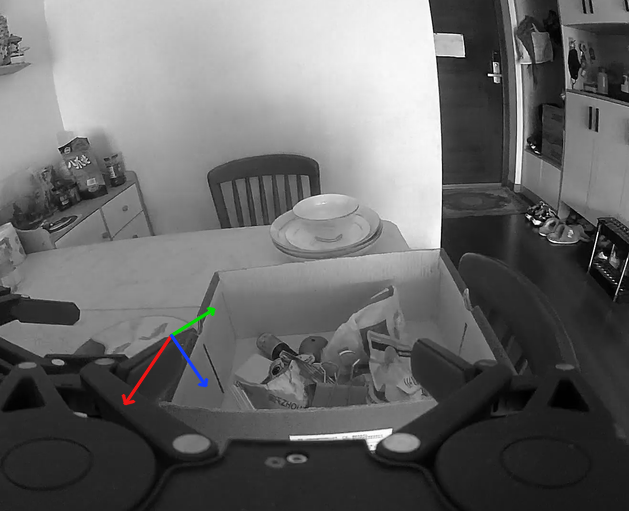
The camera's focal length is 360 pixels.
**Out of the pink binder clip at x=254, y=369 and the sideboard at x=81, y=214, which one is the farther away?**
sideboard

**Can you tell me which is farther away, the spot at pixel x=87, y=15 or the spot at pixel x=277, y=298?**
spot at pixel x=87, y=15

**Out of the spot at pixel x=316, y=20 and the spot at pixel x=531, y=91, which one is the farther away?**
spot at pixel x=531, y=91

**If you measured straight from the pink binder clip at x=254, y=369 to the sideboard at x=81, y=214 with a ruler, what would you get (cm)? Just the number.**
104.8

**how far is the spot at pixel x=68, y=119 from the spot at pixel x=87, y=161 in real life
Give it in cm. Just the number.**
35.2

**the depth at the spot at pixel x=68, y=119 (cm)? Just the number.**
126.4

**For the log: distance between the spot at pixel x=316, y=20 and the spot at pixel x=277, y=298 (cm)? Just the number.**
112.6

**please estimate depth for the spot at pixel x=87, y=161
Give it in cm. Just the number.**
116.6

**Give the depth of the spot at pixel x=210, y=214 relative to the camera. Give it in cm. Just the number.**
148.4

